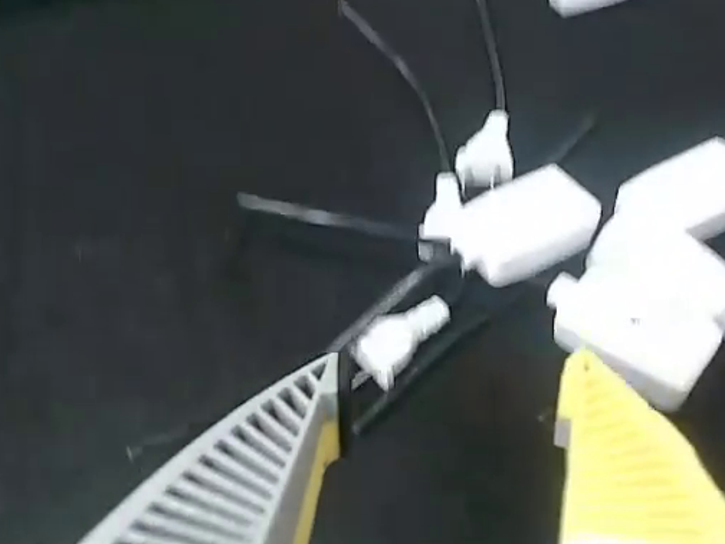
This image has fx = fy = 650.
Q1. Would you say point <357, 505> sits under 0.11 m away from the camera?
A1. No.

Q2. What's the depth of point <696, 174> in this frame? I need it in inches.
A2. The depth is 9.5 in.

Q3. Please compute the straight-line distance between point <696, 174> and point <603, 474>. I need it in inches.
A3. About 7.4 in, straight-line.

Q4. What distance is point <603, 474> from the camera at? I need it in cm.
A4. Maybe 9.0 cm.

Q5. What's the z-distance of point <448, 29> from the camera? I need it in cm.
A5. Depth: 32.3 cm.

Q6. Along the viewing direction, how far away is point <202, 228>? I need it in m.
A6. It's 0.271 m away.

